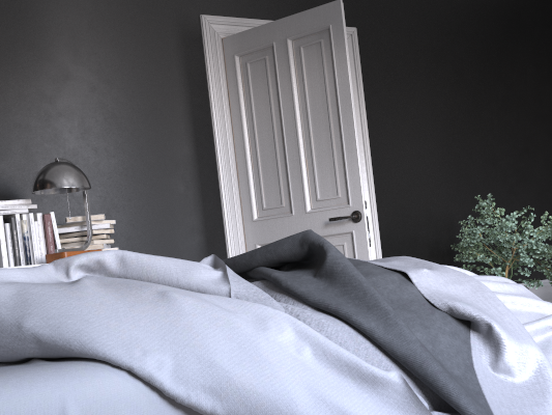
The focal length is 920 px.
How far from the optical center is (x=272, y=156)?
642 cm

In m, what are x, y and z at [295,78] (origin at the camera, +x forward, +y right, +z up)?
(6.26, 0.14, 0.86)

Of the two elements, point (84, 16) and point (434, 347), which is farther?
point (84, 16)

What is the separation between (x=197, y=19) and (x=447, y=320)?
15.4 feet

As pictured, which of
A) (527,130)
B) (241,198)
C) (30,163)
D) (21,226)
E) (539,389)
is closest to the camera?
(539,389)

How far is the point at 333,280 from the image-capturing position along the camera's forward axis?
90.9 inches

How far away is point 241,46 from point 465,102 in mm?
2365

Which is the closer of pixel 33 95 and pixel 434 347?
pixel 434 347

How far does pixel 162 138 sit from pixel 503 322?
4342 millimetres

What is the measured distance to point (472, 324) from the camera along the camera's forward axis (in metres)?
2.28

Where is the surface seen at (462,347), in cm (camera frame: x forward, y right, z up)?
(221, 46, -34)

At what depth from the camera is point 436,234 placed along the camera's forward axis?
7613mm

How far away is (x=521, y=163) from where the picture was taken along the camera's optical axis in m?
8.29

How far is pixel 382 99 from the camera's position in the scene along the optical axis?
7451mm

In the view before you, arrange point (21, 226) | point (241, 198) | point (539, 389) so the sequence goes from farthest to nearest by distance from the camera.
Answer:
point (241, 198) → point (21, 226) → point (539, 389)

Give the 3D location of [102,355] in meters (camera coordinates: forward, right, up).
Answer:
(1.90, -0.35, -0.30)

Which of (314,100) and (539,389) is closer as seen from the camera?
(539,389)

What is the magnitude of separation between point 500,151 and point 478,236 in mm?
1292

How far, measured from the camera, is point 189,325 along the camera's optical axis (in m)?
2.01

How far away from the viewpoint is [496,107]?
8186 millimetres

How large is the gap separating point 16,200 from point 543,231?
378cm

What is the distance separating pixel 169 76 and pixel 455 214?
9.12ft

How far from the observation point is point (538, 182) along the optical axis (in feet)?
27.5
